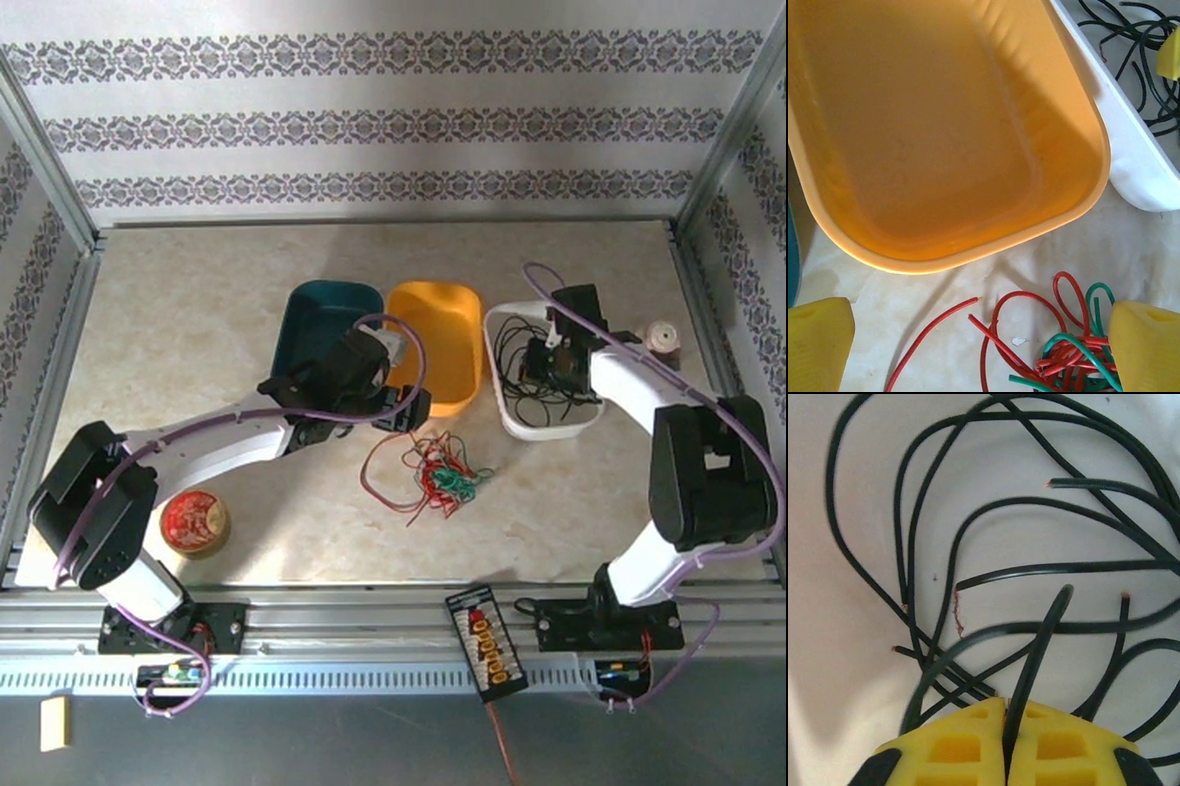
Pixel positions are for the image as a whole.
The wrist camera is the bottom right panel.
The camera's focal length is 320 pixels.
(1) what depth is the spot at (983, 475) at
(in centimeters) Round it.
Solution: Close to 14 cm.
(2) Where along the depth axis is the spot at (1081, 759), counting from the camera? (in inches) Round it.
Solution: Close to 2 in.
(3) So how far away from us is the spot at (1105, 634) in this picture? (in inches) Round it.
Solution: It's 5 in away.
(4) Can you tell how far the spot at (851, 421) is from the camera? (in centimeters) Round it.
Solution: It's about 12 cm away.
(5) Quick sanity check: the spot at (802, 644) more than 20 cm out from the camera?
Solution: No.
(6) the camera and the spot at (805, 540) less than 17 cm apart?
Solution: Yes.
